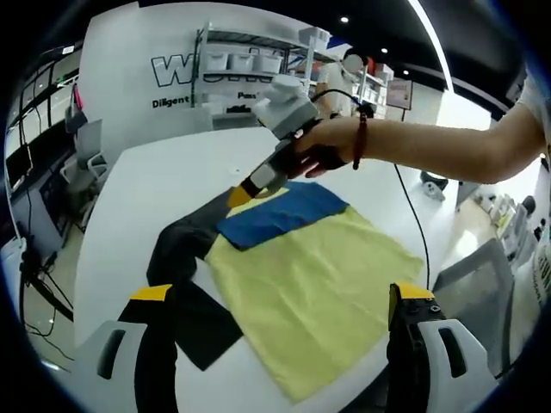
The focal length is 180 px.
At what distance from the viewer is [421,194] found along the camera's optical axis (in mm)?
601

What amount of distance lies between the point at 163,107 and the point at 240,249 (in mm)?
2563

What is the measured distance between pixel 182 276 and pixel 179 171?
402mm

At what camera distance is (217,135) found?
90.5cm

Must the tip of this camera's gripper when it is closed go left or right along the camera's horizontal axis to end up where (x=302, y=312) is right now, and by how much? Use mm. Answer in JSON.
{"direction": "right", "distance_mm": 34}

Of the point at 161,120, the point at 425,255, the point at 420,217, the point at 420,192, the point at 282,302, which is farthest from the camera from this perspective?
the point at 161,120

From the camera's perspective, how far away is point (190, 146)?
723 mm

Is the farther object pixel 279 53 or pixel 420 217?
pixel 279 53

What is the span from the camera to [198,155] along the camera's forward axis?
643mm

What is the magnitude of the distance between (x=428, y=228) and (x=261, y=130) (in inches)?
39.57

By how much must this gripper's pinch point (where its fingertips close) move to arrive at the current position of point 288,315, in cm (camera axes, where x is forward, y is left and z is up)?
(9.3, -1.5, -9.7)

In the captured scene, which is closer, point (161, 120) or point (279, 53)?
point (161, 120)

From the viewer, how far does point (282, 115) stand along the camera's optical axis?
20.1cm

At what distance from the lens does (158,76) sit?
1.522m

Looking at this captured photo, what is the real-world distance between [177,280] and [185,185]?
12.06 inches

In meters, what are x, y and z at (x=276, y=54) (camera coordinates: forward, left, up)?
(2.236, 0.050, 2.505)

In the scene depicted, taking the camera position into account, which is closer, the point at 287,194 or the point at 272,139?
the point at 287,194

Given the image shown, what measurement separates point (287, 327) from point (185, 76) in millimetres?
2789

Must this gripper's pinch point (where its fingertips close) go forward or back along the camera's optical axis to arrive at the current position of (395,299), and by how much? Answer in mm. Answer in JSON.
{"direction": "back", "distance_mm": 44}

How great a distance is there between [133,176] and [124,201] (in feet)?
0.539

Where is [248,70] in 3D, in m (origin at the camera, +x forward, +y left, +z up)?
(1.750, 0.383, 1.667)

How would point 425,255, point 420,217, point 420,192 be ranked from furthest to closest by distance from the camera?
point 420,192 → point 420,217 → point 425,255

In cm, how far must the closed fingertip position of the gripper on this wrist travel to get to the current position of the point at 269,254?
17.9

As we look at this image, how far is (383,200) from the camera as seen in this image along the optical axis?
504 millimetres

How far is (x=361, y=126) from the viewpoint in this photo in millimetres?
179

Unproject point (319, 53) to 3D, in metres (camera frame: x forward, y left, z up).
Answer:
(1.951, -0.593, 2.267)

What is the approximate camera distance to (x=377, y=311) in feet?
0.724
